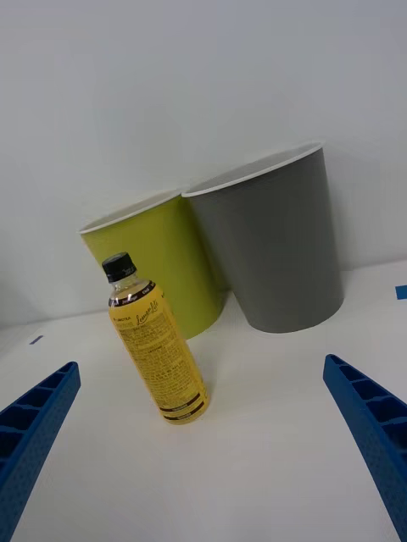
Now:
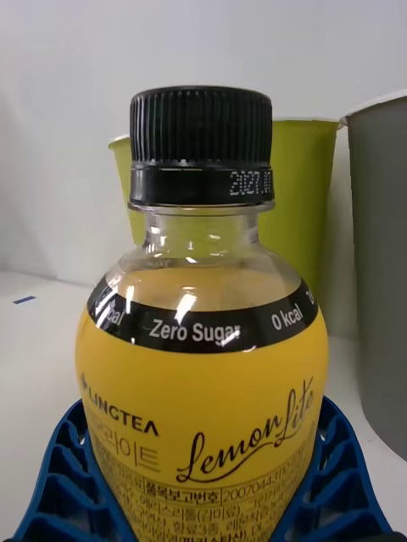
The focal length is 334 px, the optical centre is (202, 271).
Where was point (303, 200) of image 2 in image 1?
[180, 232]
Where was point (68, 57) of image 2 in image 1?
[14, 170]
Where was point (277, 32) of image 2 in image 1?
[143, 138]
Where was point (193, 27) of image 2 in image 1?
[94, 142]
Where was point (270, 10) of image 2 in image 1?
[135, 128]
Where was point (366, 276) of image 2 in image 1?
[215, 258]
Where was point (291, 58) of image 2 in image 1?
[155, 149]
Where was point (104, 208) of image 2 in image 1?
[72, 259]
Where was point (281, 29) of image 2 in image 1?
[144, 136]
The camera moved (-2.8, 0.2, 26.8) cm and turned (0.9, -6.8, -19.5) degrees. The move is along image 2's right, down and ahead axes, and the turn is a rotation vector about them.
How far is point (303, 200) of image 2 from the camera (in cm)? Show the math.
In image 1: (180, 232)
Lens distortion: small
Corrected for the turn = (180, 232) rotated by (-0.9, 6.8, 19.5) degrees = (232, 239)
Shift in x = 232 - 303 = -71 px
Pixels from centre = 232 - 202 = 30 px
Depth = (focal length * move right - pixels from centre * move ahead) / shift = (334 * (-2.8) - 30 * 26.8) / (-71) = (-935.2 - 804) / (-71) = -1739.2 / (-71) = 24.5 cm
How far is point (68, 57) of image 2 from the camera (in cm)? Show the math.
In image 1: (14, 170)
Lens distortion: too large to triangulate
Estimated depth: about 49.1 cm
